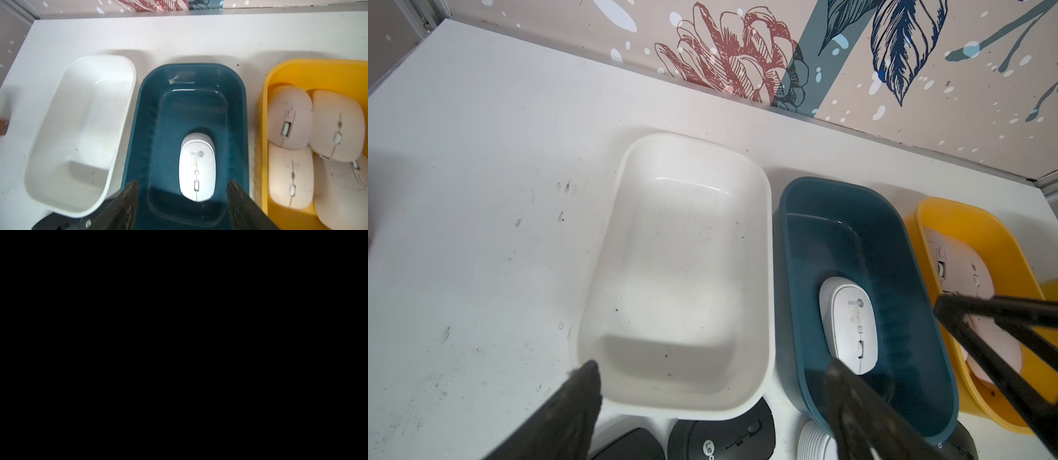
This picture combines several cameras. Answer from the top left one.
shift to point the gripper at the yellow box seen at 319,69 (centimetres; positive means right and up) ... [19.3, 5.8]
end effector approach distance the yellow box seen at 319,69 (centimetres) ... 13.0
the white mouse seen at 197,167 forward distance from tips along the approach axis (centimetres) ... 8.3
